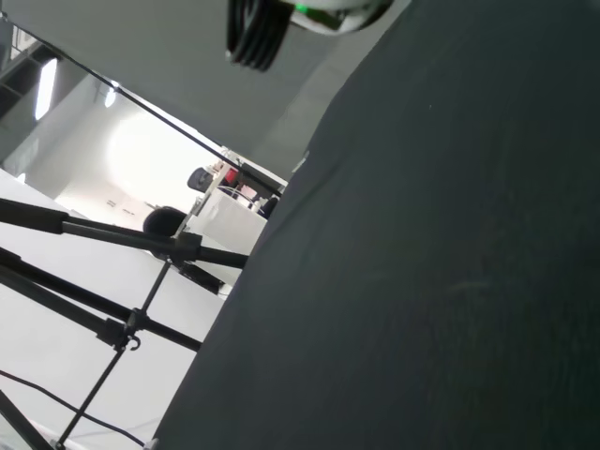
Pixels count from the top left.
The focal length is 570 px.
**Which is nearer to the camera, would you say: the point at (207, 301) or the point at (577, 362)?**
point at (577, 362)

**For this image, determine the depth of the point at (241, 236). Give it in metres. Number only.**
2.65

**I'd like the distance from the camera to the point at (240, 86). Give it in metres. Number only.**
2.17

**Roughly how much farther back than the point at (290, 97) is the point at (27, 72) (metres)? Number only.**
4.41

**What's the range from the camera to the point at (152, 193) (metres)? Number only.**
6.71

